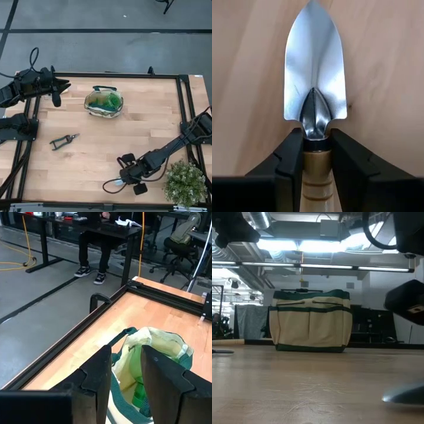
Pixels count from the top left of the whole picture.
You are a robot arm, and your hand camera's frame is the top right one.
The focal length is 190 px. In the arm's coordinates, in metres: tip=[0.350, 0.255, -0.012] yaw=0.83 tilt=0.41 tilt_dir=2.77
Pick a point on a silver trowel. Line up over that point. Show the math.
Silver trowel: at (314, 67)
Going straight down, the gripper lands at: (318, 138)
Error right in the image ≈ -0.001 m
Error up in the image ≈ 0.038 m
Image right, in the arm's axes = (cos(yaw), sin(yaw)) = (cos(0.83), sin(0.83)) = (0.675, 0.738)
Image up, in the arm's axes = (-sin(yaw), cos(yaw)) = (-0.738, 0.675)
Move = error right × image right + error up × image up = -0.001 × (0.675, 0.738) + 0.038 × (-0.738, 0.675) = (-0.029, 0.025) m
Goal = tip + move = (0.350, 0.255) + (-0.029, 0.025) = (0.321, 0.280) m
Distance to move = √((-0.029)² + 0.025²) = 0.038 m
Lined up already (within 0.02 m)? 0.038 ≥ 0.02, so no
